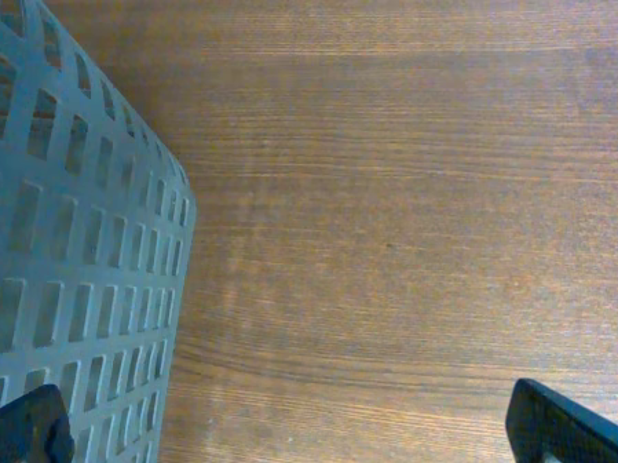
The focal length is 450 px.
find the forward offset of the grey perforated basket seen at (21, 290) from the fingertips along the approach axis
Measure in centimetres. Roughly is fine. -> The grey perforated basket seen at (21, 290) is 7 centimetres ahead.
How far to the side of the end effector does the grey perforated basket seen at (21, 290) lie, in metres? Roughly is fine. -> Roughly 0.10 metres left for the grey perforated basket seen at (21, 290).
